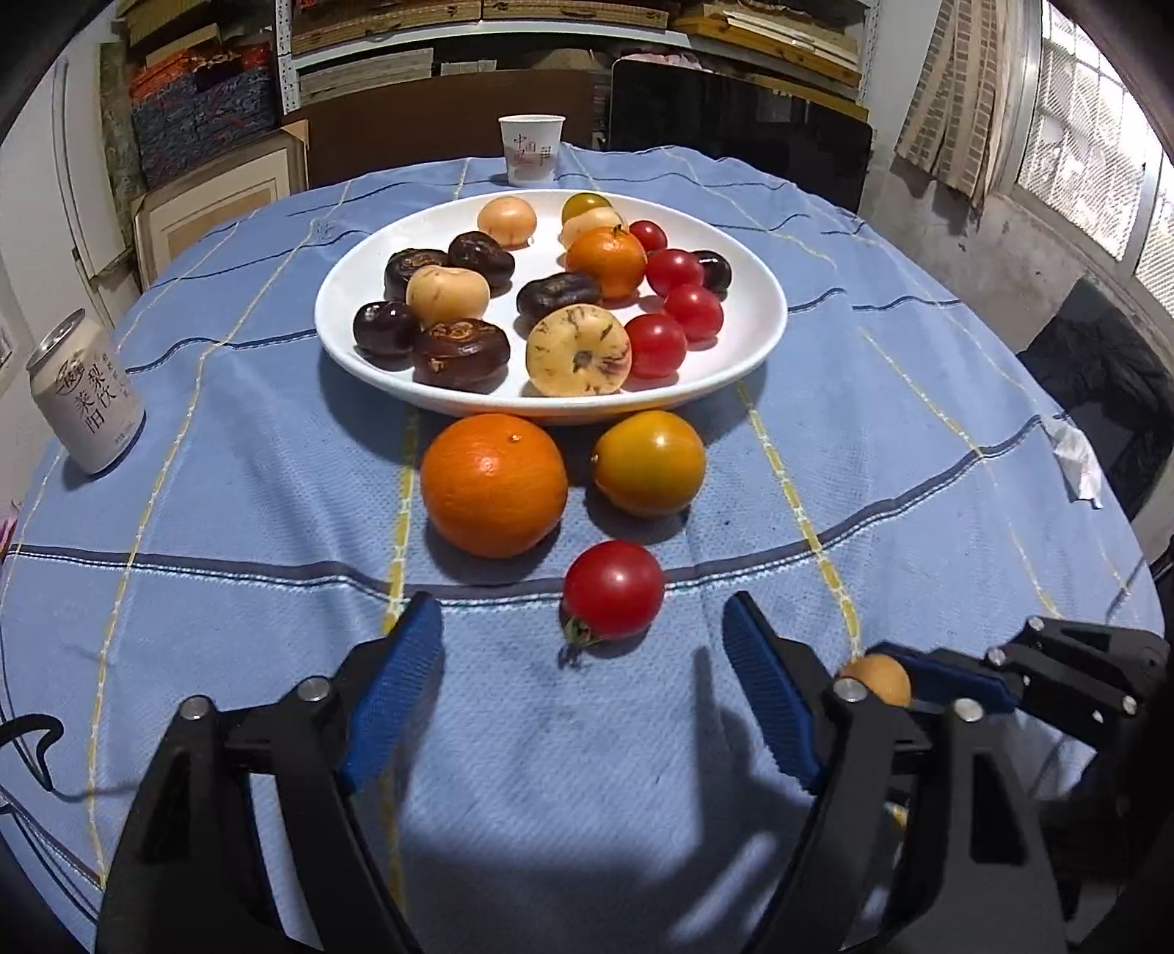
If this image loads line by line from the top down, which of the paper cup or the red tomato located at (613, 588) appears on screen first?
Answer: The paper cup
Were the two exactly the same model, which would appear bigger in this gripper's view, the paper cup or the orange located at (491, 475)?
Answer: The orange
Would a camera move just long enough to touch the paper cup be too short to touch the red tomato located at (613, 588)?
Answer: No
